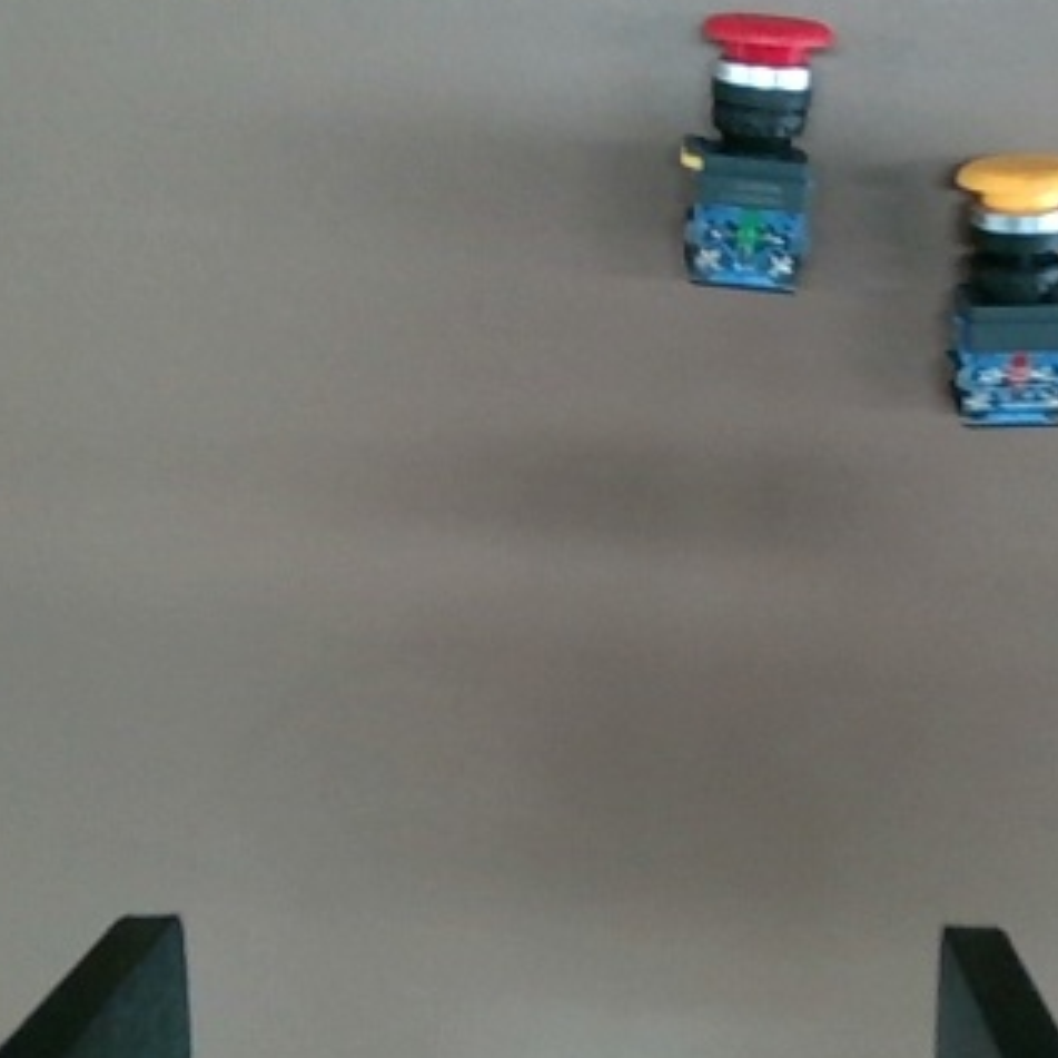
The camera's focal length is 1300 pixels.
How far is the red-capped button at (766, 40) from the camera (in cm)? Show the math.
Physical span ≈ 3.6 cm
Edges: (709, 40), (832, 40)
Apparent span = 832 − 709 = 123 px
Distance = focal length × physical span ÷ apparent span = 1300 × 3.6 ÷ 123 = 38.0 cm
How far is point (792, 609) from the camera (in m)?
0.463
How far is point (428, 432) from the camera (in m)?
0.445
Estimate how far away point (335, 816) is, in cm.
50.4
